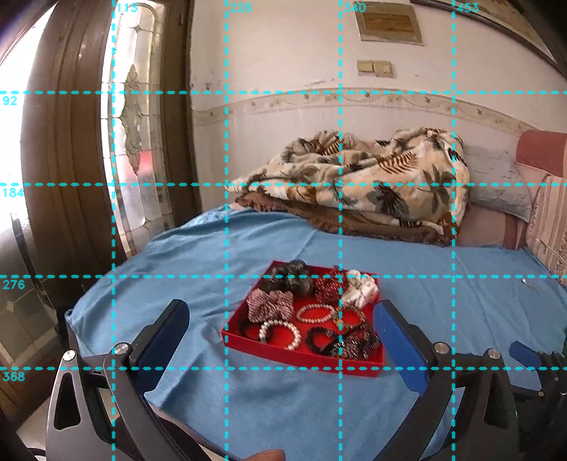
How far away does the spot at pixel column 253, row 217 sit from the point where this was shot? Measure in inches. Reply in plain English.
It's about 30.8 inches away.
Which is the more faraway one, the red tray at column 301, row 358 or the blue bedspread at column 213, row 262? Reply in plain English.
The blue bedspread.
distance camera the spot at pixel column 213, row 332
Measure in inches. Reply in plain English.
Close to 12.8 inches.
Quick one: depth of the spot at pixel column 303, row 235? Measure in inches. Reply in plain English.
About 27.5 inches.
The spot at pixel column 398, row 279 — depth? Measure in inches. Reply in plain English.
That's 18.0 inches.
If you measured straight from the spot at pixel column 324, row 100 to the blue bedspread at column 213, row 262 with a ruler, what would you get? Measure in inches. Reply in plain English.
The distance is about 35.1 inches.
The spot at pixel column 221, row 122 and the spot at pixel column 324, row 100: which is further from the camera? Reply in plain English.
the spot at pixel column 221, row 122
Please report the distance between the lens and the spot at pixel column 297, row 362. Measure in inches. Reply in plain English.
About 10.6 inches.
